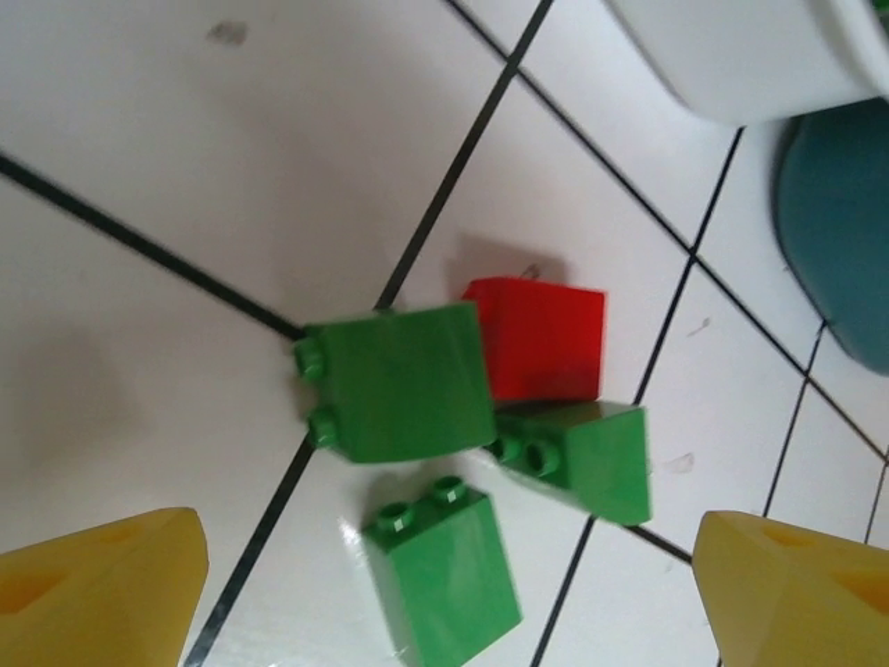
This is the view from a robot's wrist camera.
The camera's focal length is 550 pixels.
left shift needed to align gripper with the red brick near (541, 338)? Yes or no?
no
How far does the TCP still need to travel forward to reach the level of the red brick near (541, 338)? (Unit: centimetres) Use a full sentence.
The red brick near (541, 338) lies ahead of the gripper tips, along the gripper axis, by 6.4 centimetres.
